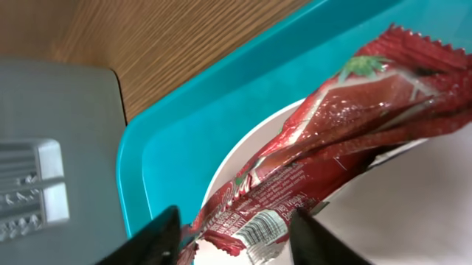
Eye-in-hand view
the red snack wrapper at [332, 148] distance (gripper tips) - 47 mm
